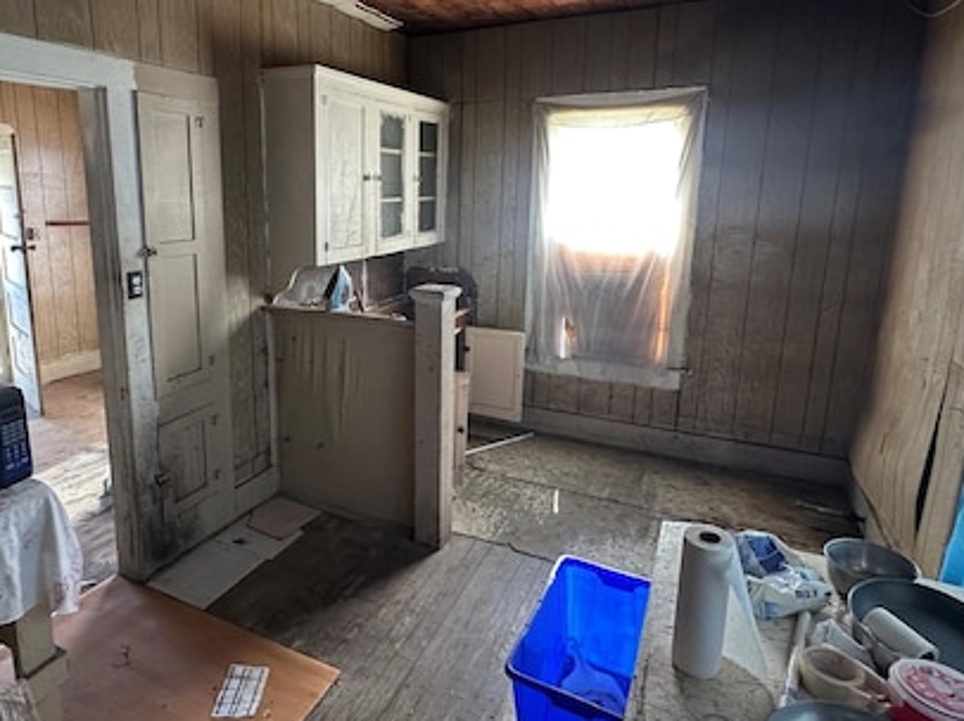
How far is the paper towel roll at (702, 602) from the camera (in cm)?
97.7
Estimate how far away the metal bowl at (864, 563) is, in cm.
118.4
